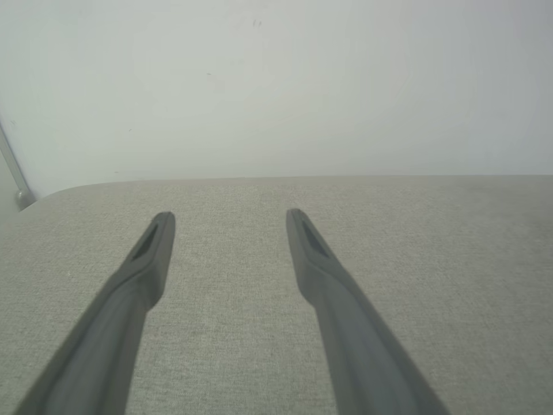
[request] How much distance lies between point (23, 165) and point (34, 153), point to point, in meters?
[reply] roughly 0.06m
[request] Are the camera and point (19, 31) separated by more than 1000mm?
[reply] no
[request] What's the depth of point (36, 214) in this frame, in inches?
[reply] roughly 16in
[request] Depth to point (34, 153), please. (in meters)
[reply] roughly 0.69m
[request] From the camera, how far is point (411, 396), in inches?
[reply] roughly 2in
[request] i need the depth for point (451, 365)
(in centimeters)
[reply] roughly 22cm
